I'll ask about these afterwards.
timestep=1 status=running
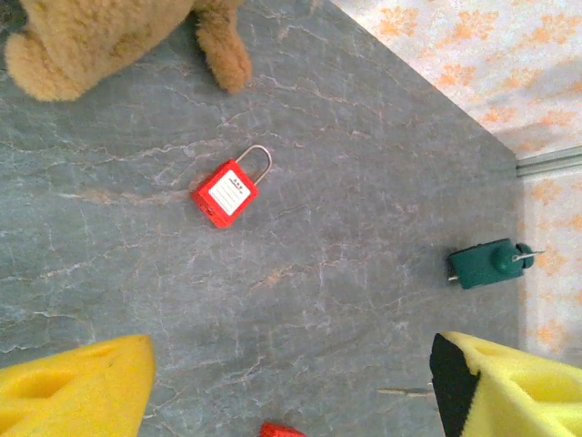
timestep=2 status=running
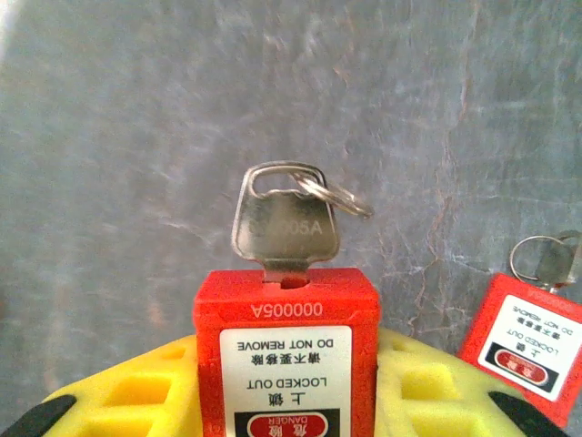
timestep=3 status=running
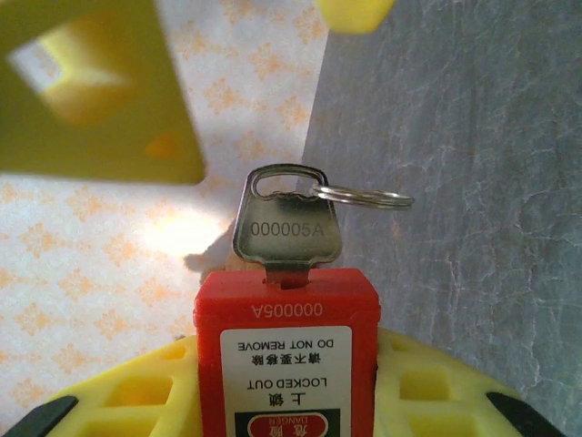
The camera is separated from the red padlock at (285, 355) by 72 millimeters.
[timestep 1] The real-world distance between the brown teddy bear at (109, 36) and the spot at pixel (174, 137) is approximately 112 millimeters.
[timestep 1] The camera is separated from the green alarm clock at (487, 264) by 474 millimeters.
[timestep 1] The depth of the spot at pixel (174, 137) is 296 millimeters.
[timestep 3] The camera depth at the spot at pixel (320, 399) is 74 millimeters.
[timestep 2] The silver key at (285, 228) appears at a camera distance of 78 millimeters.
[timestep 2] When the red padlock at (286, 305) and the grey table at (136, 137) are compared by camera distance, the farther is the grey table.
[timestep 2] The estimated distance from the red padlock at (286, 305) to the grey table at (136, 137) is 243 millimeters.
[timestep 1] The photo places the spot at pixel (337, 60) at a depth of 430 millimeters.
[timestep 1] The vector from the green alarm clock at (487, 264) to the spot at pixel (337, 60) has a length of 329 millimeters.
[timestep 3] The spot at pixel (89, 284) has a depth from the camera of 613 millimeters.
